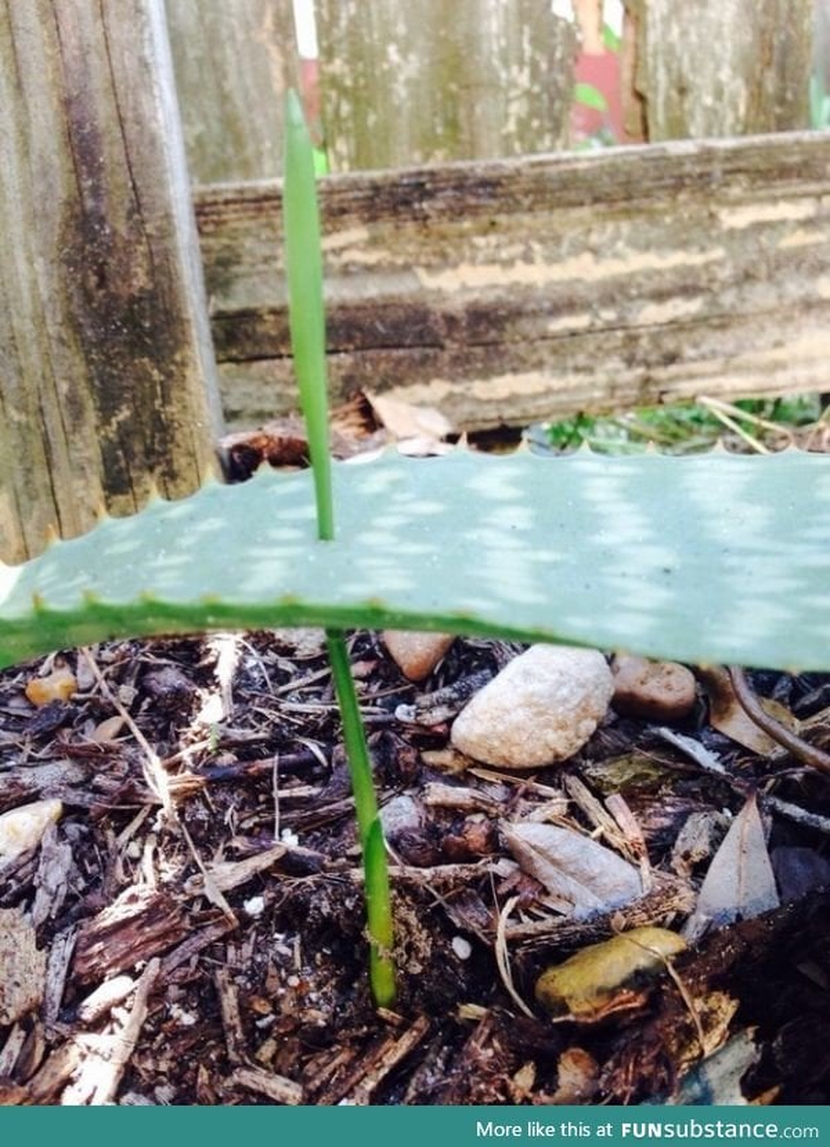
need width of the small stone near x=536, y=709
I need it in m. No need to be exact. 0.03
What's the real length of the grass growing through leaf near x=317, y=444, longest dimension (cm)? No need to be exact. 19
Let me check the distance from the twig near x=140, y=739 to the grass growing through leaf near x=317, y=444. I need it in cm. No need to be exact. 21
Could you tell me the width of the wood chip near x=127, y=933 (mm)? 18
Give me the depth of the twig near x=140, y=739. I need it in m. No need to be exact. 0.57
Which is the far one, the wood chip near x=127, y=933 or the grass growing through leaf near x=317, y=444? wood chip
